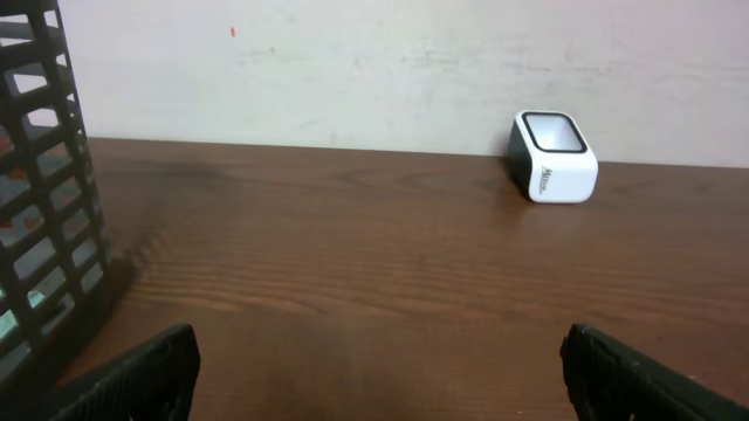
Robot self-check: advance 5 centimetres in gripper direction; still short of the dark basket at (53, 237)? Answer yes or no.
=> Yes
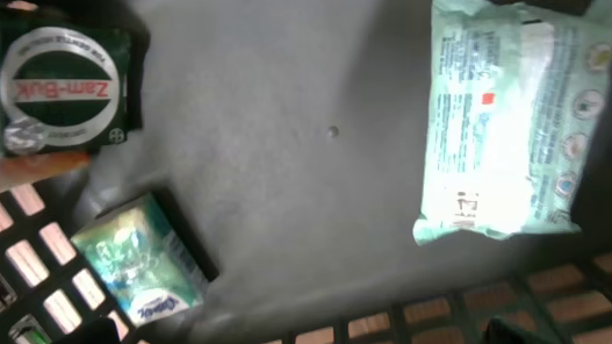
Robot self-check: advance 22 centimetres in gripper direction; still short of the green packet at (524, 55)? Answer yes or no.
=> No
